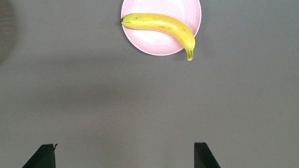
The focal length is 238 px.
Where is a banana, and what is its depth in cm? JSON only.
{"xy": [164, 24], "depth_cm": 56.9}
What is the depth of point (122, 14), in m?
0.58
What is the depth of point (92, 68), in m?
0.63
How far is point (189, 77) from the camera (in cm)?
63.8
